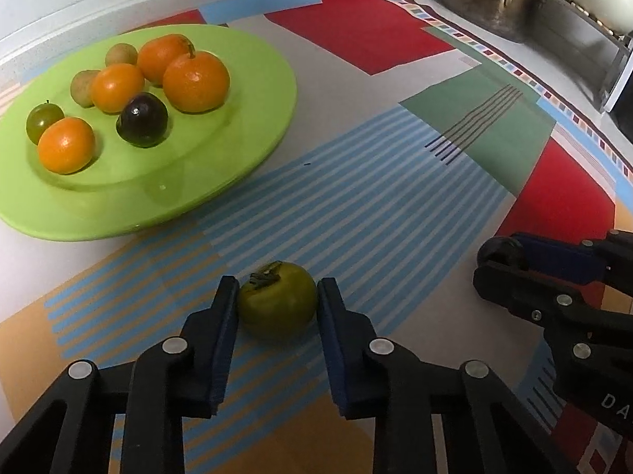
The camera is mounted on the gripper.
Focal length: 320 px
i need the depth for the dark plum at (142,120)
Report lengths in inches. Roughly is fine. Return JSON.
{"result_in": 6}

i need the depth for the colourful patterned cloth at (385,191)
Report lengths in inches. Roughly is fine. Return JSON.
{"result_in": 6}

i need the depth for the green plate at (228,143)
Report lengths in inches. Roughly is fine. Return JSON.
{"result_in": 6}

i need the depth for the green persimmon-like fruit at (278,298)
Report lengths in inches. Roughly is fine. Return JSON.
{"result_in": 4}

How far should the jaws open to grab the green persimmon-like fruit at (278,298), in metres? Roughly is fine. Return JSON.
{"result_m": 0.03}

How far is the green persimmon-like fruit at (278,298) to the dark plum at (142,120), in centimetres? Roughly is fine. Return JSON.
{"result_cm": 12}

